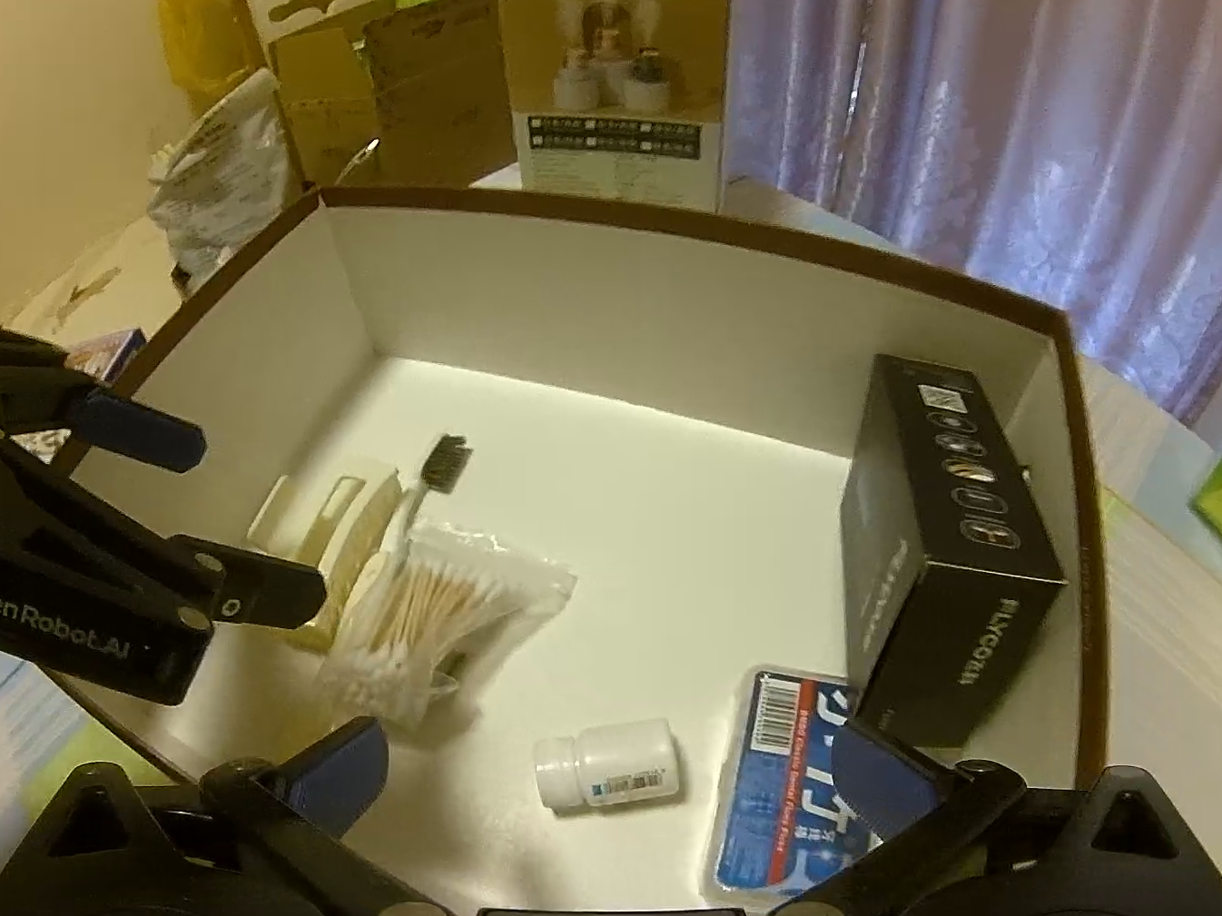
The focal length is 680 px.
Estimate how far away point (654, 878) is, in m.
0.22
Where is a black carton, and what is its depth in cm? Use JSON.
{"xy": [952, 569], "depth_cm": 15.6}
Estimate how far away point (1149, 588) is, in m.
0.27
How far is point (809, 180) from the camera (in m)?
1.23
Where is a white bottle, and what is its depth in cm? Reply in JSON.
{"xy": [619, 763], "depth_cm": 21.9}
